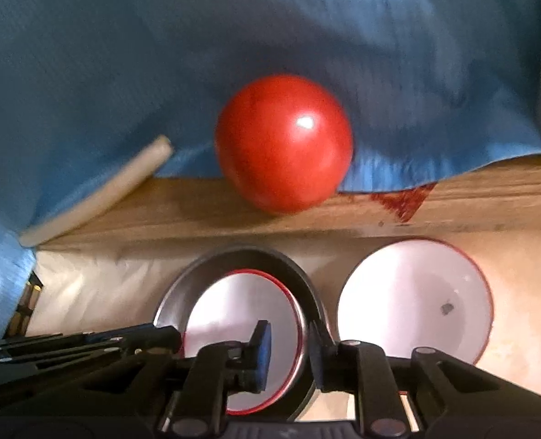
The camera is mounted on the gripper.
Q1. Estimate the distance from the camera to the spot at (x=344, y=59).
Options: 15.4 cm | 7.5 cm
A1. 15.4 cm

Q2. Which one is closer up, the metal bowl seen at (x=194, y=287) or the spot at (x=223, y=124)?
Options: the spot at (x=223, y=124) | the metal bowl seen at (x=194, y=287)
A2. the spot at (x=223, y=124)

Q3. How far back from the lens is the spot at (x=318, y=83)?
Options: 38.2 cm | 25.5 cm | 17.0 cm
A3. 17.0 cm

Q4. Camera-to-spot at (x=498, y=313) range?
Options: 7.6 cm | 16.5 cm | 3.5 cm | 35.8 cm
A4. 16.5 cm

